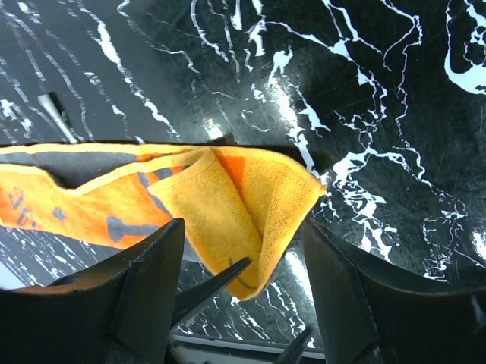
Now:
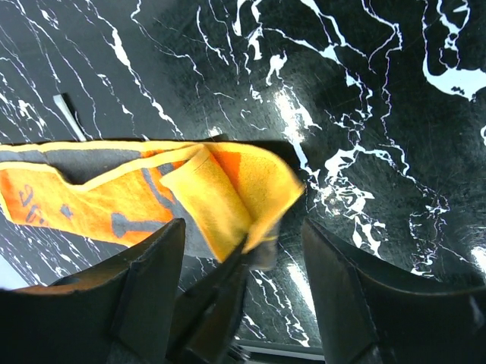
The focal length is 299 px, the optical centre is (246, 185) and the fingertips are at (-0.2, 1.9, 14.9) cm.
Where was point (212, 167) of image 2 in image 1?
[216, 173]
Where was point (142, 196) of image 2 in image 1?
[139, 200]
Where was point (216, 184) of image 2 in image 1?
[218, 190]
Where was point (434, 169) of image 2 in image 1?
[453, 173]
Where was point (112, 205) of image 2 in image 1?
[108, 209]
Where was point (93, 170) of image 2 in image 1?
[86, 173]
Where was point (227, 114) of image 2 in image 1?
[227, 114]
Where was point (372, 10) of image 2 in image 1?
[389, 1]
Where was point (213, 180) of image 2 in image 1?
[216, 186]
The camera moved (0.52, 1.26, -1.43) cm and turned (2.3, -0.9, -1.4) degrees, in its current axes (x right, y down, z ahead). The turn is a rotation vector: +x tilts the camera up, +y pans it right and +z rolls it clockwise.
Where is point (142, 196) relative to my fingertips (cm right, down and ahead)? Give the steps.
In image 1: (139, 200)
Lens distortion: small
Corrected for the turn = (139, 200) rotated by (-2.3, 0.9, 1.4) degrees = (144, 209)
Shift in y = 209 - 196 = 13 px
Pixels from centre = 209 - 185 = 24 px
Depth = (focal length * move down - pixels from centre * move ahead) / shift = (299 * 1.26 - 24 * (-1.43)) / 13 = (376.74 - (-34.32)) / 13 = 411.06 / 13 = 31.6 cm
Right of the camera = (x - centre x) * depth / focal length = (142 - 246) * 31.6 / 299 = -11.0 cm
Down from the camera = (y - centre y) * depth / focal length = (196 - 185) * 31.6 / 299 = 1.2 cm
Offset = (right, down, depth) - fingertips = (-11.0, 1.2, 31.6) - (-0.2, 1.9, 14.9) = (-10.8, -0.7, 16.7) cm
Between the fingers? no
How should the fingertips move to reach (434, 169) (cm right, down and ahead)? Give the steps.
In image 1: (453, 173)
Lens distortion: small
Corrected for the turn = (453, 173) rotated by (-2.3, 0.9, 1.4) degrees = (460, 190)
Shift in x = 460 - 434 = 26 px
Pixels from centre = 460 - 246 = 214 px
Depth = (focal length * move right - pixels from centre * move ahead) / shift = (299 * 0.52 - 214 * (-1.43)) / 26 = (155.48 - (-306.02)) / 26 = 461.5 / 26 = 17.8 cm
Right of the camera: about 11.4 cm
Down from the camera: about -1.0 cm
Offset = (right, down, depth) - fingertips = (11.4, -1.0, 17.8) - (-0.2, 1.9, 14.9) = (11.6, -2.9, 2.9) cm
Between the fingers? no
